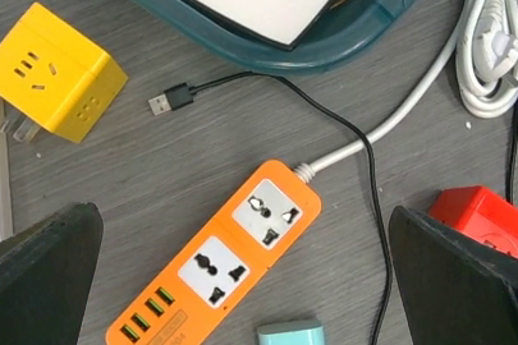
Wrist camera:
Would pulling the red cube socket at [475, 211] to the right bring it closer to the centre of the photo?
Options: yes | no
no

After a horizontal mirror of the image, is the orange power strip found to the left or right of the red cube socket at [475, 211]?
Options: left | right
right

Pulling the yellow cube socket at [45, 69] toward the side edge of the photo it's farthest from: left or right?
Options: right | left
right

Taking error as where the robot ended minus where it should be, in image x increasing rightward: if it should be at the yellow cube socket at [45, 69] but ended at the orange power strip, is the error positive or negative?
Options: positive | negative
positive

